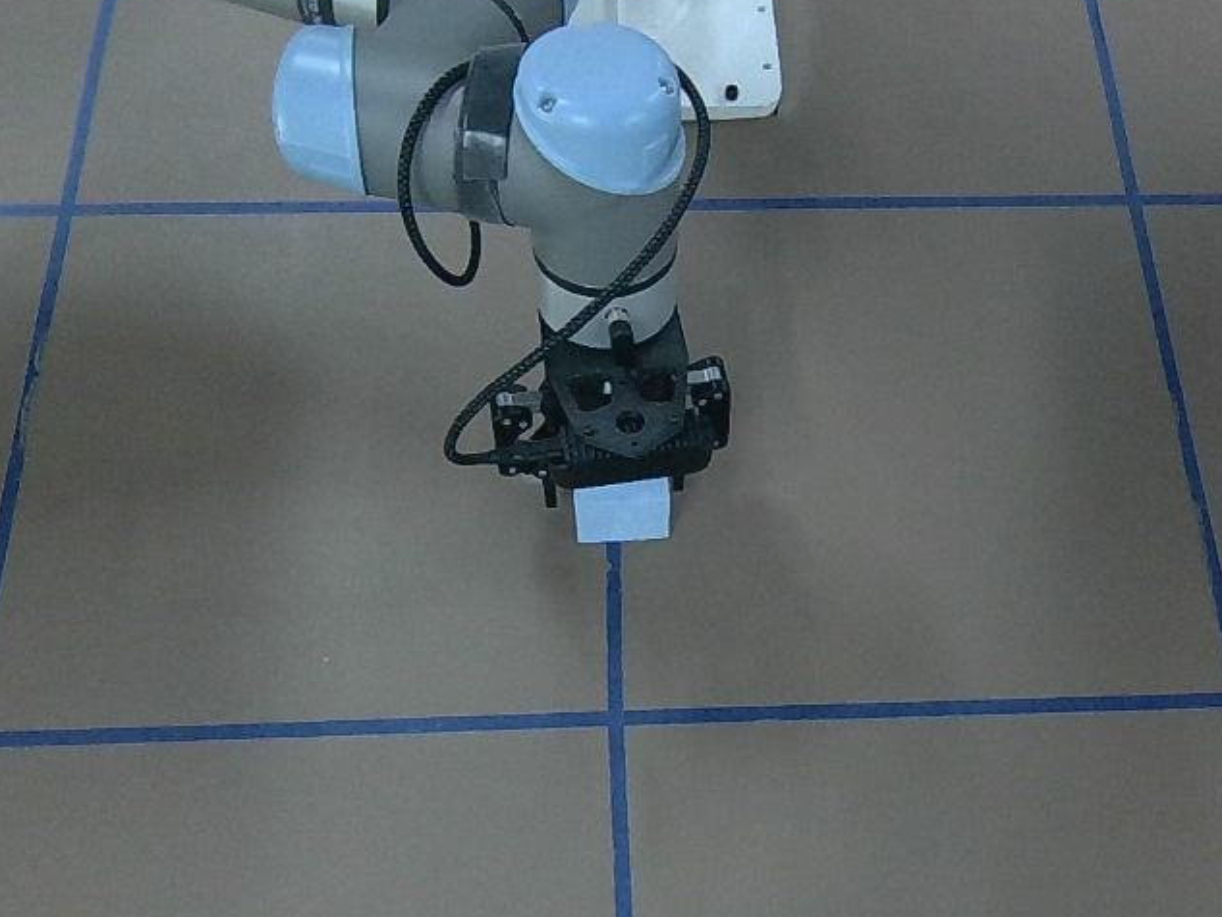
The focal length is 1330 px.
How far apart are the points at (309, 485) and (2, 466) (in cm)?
20.3
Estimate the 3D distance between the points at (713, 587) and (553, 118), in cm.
36.6
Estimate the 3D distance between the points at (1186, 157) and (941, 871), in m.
0.60
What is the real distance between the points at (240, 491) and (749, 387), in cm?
35.2
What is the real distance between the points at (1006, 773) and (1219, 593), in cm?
19.9
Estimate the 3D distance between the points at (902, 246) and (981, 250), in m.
0.06
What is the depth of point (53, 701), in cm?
81.6
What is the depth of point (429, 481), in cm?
89.2
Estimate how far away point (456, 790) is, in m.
0.81
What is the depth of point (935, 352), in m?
0.96
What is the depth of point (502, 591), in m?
0.87
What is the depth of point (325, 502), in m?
0.89
